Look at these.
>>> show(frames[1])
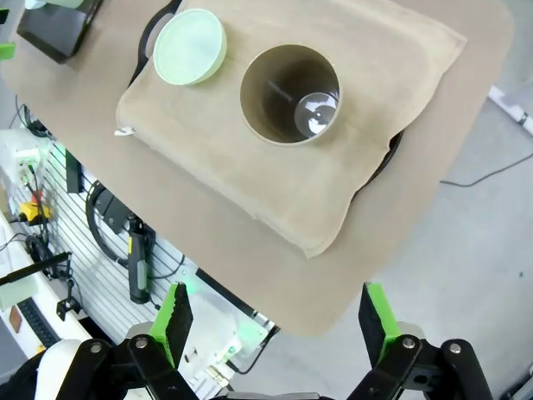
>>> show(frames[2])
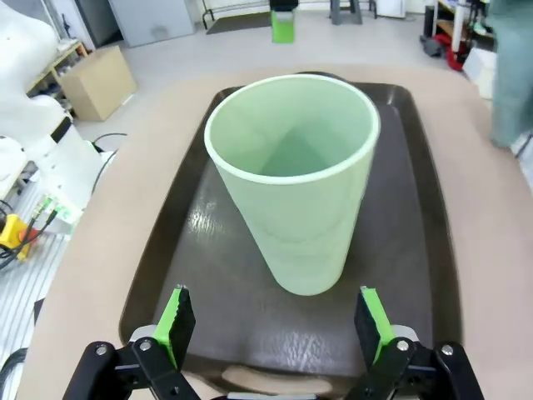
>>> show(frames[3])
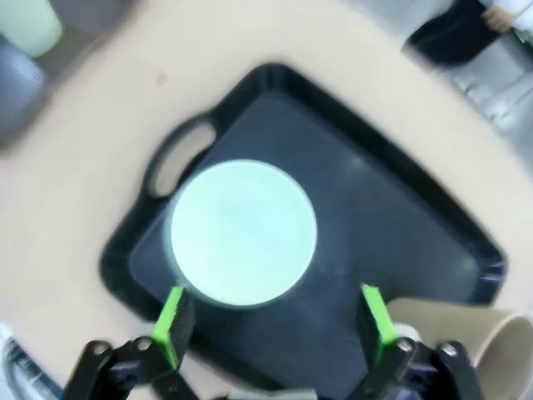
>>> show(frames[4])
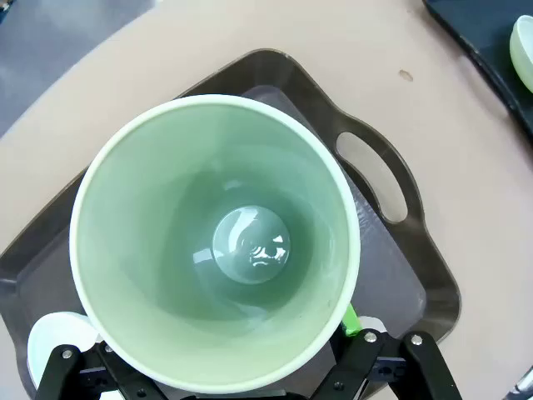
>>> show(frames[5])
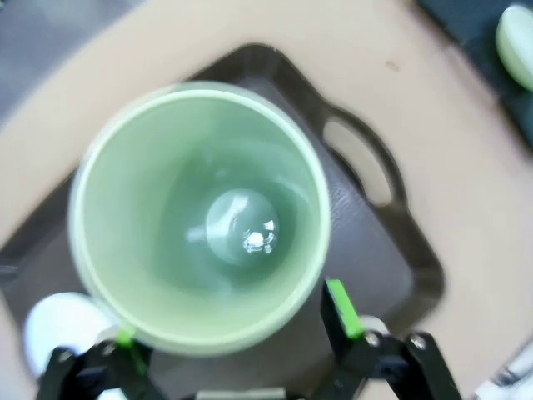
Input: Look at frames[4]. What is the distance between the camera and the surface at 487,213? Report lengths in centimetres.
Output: 23.7 centimeters
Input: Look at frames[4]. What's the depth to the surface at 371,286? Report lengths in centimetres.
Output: 23.2 centimeters
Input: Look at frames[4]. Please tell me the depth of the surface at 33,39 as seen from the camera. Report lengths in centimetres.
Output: 29.3 centimeters
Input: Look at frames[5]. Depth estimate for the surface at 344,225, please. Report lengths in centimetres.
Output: 25.2 centimeters
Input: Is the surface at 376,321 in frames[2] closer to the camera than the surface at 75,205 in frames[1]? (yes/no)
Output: yes
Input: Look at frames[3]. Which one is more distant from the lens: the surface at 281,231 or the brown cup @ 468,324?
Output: the surface at 281,231
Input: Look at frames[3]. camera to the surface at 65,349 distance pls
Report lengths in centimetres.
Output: 25.2 centimeters
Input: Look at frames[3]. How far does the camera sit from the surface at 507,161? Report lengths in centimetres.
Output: 34.7 centimeters
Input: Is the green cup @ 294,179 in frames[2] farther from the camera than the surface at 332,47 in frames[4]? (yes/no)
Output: no
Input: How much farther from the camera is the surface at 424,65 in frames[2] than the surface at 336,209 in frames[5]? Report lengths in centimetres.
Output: 181.0 centimeters
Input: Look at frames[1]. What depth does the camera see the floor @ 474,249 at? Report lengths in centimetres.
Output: 109.0 centimeters
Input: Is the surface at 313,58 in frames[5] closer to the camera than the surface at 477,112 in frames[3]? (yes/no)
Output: yes
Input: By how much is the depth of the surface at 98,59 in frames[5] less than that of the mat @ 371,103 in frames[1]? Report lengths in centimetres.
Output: 8.7 centimeters
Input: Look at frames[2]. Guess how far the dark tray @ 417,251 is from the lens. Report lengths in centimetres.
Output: 25.9 centimeters
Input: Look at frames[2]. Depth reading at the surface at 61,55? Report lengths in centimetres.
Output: 209.8 centimeters
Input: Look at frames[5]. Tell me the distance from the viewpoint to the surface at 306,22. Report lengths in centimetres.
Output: 27.3 centimeters
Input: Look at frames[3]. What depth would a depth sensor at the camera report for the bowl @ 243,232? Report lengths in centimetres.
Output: 23.9 centimeters
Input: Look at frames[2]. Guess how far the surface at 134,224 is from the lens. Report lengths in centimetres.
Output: 33.9 centimeters
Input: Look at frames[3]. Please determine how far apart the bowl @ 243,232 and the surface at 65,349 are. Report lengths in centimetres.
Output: 24.6 centimeters
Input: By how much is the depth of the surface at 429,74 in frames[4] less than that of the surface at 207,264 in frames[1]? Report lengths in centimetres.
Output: 22.8 centimeters
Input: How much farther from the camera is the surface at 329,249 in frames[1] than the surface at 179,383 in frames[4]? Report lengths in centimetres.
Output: 34.6 centimeters
